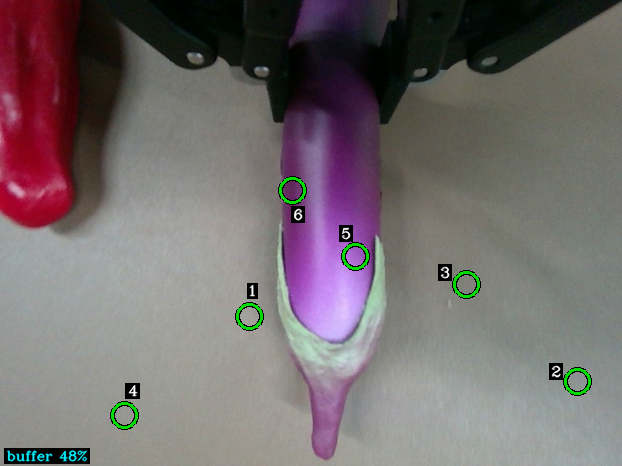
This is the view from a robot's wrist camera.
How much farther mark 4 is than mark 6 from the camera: 22 mm.
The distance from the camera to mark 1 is 151 mm.
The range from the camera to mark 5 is 116 mm.
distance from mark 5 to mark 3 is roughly 61 mm
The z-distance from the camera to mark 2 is 144 mm.
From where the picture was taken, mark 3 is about 151 mm away.
